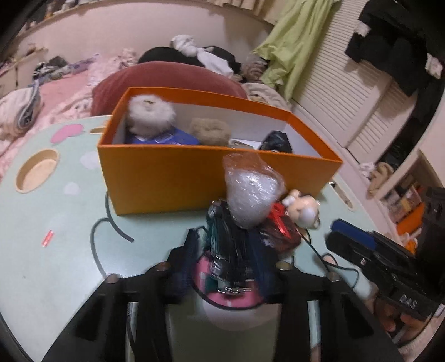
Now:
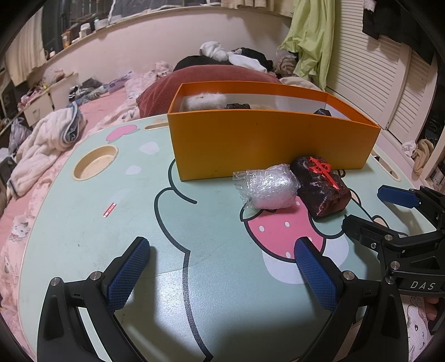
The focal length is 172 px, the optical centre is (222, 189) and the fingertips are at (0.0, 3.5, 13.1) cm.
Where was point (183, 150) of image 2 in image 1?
[116, 185]
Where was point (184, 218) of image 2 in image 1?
[121, 258]
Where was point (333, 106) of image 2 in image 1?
[293, 127]
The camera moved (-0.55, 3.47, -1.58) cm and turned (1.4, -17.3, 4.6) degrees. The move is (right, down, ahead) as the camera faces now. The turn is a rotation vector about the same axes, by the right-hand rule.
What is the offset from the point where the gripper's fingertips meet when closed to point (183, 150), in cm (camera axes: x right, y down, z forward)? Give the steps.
In image 1: (116, 185)
Lens distortion: significant, but it mostly cancels in the depth
Without the rotation = (116, 185) rotated by (-1.4, 17.3, -4.6) degrees = (178, 195)
Disparity in y = 195 − 150 = 45 px
Pixels from centre = 195 − 189 = 6 px
Depth = (focal length × move down − pixels from centre × move ahead) ÷ disparity = (172 × 3.47 − 6 × (-1.58)) ÷ 45 = (596.84 − (-9.48)) ÷ 45 = 606.32 ÷ 45 = 13.5 cm
Right of the camera = (x − centre x) × depth ÷ focal length = (183 − 222) × 13.5 ÷ 172 = -3.1 cm
Down from the camera = (y − centre y) × depth ÷ focal length = (150 − 189) × 13.5 ÷ 172 = -3.1 cm
From the fingertips = (right, down, depth) − fingertips = (-3.1, -3.1, 13.5) − (0.0, 3.5, 13.1) = (-3.1, -6.6, 0.4) cm
Would closing now pinch that exact spot? no
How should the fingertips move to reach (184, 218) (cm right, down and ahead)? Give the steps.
In image 1: (121, 258)
Lens distortion: too large to triangulate
Depth by eye ≈ 13.3 cm
Right of the camera = (x − centre x) × depth ÷ focal length = (184 − 222) × 13.3 ÷ 172 = -2.9 cm
Down from the camera = (y − centre y) × depth ÷ focal length = (218 − 189) × 13.3 ÷ 172 = 2.2 cm
From the fingertips = (right, down, depth) − fingertips = (-2.9, 2.2, 13.3) − (0.0, 3.5, 13.1) = (-2.9, -1.3, 0.2) cm
Would closing now pinch that exact spot? maybe
